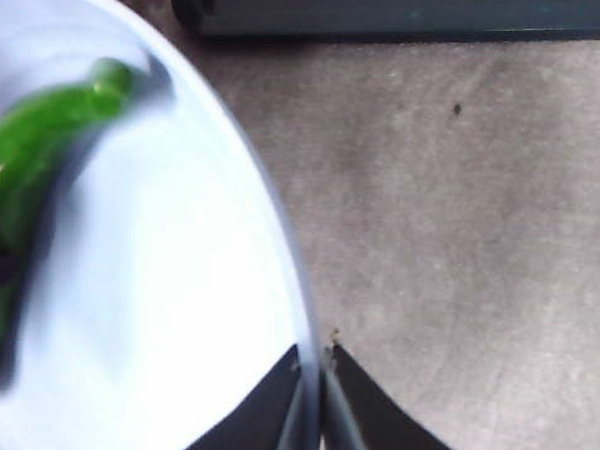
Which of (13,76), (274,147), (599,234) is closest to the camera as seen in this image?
(13,76)

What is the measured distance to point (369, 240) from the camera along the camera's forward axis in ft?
0.770

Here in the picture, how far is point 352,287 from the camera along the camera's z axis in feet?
0.777

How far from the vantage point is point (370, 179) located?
0.774 ft

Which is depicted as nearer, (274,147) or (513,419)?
(513,419)

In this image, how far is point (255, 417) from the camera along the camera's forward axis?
0.305ft

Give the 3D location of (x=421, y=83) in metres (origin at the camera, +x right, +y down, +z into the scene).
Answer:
(0.049, -0.057, 0.228)

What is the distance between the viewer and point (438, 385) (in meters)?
0.216

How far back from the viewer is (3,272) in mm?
180

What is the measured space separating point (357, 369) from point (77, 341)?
0.109 metres

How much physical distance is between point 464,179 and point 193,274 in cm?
11.5

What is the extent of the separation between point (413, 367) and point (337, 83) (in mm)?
124

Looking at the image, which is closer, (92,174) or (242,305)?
(242,305)

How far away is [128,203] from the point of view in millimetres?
166

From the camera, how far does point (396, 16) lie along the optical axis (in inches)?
9.00

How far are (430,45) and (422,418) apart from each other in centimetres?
14.9

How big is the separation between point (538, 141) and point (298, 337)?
0.136 meters

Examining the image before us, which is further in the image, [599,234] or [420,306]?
[420,306]

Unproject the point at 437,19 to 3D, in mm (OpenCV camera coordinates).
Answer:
(53, -79, 220)

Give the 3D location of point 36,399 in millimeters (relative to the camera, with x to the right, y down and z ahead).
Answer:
(-87, 58, 188)

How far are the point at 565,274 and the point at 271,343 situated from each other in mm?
116

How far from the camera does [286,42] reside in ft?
0.853

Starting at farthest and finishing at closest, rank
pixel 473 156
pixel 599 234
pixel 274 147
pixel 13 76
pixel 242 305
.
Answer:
1. pixel 274 147
2. pixel 473 156
3. pixel 599 234
4. pixel 13 76
5. pixel 242 305
